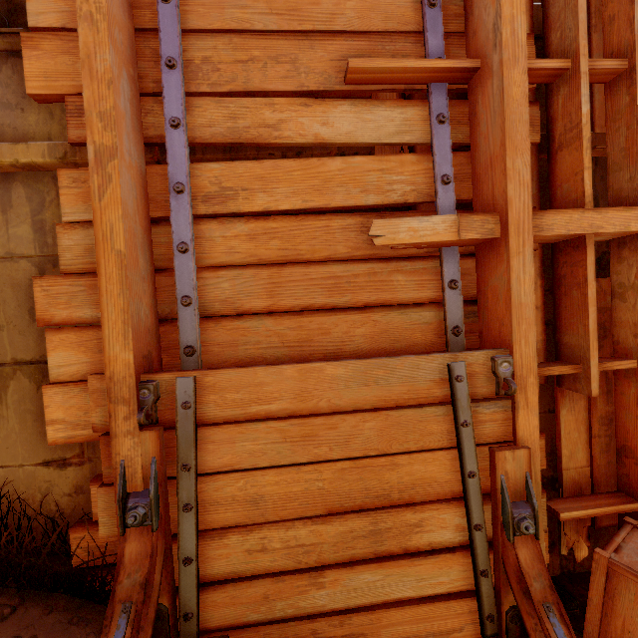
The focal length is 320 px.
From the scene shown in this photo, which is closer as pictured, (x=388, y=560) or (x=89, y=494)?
(x=388, y=560)

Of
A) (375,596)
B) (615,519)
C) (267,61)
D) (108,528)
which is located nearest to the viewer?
(108,528)

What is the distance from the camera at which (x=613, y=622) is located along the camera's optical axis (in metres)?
1.47

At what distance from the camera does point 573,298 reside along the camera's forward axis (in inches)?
75.2

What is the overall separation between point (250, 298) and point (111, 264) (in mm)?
688

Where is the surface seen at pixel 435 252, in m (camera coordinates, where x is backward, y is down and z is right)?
(-1.93, -0.40, 0.70)

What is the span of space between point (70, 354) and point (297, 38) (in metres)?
2.19

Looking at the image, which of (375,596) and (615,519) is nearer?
(375,596)

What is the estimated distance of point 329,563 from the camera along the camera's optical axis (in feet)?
5.41

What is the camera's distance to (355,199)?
6.16 feet

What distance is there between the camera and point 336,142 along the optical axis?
186 centimetres

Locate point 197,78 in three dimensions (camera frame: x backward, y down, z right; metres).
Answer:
(-1.78, -1.34, -0.68)

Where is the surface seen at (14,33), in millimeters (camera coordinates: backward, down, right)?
(-1801, -1612, -1719)

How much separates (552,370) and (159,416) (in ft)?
7.13

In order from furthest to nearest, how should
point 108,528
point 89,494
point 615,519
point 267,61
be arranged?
point 615,519
point 89,494
point 267,61
point 108,528

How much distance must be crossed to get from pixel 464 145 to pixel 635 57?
3.31ft

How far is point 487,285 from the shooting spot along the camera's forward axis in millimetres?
1846

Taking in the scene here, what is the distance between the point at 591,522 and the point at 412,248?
222 cm

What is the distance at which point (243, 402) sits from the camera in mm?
1587

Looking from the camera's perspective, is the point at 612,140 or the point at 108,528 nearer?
the point at 108,528

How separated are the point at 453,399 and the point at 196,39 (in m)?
2.41

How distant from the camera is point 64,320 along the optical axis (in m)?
1.76

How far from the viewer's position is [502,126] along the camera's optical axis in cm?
163
